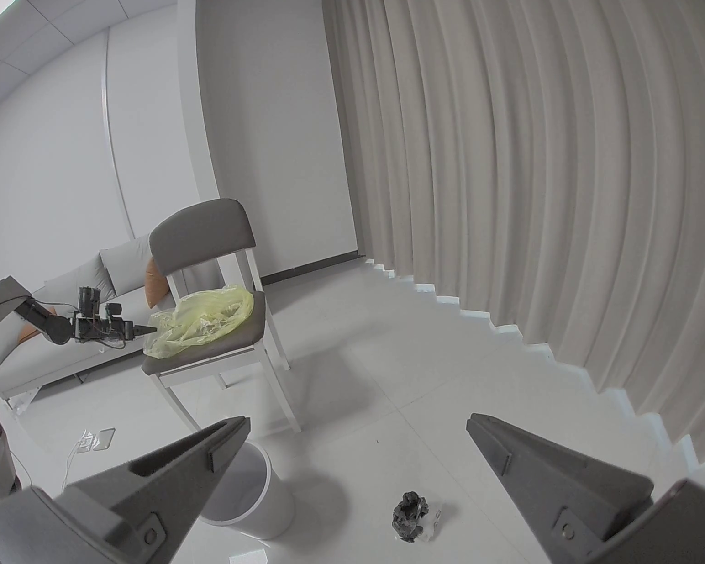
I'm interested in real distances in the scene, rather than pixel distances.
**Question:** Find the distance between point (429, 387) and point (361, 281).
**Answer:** 4.0 feet

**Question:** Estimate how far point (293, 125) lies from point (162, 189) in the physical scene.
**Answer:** 4.1 feet

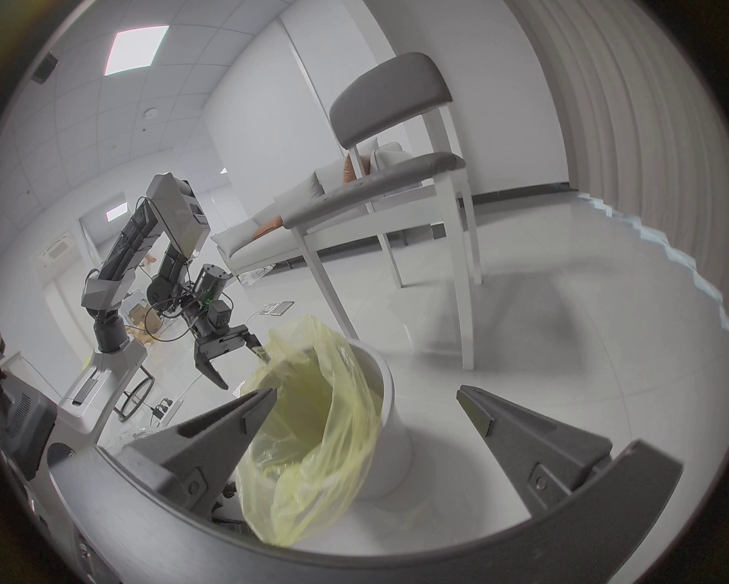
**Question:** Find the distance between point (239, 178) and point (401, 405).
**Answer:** 10.9 feet

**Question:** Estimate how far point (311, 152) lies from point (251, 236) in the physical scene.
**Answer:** 4.3 feet

